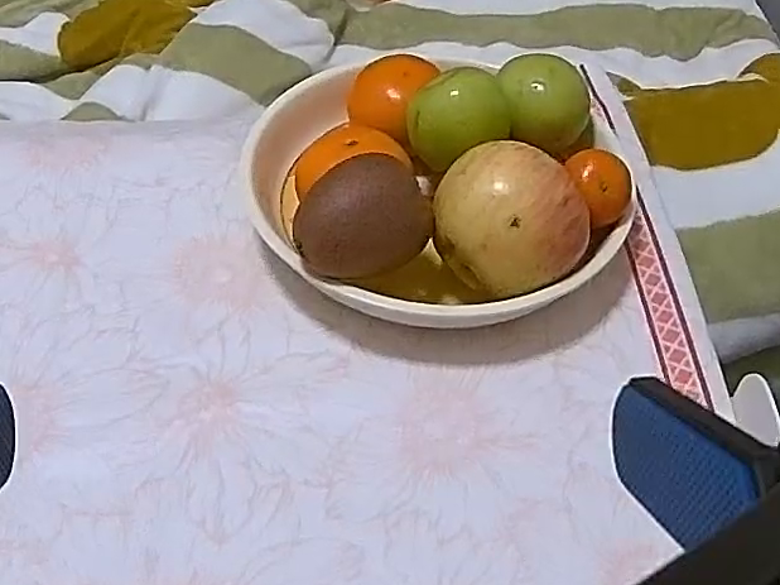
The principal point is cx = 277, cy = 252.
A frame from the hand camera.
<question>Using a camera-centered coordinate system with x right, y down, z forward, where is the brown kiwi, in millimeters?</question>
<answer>[27, 22, 410]</answer>
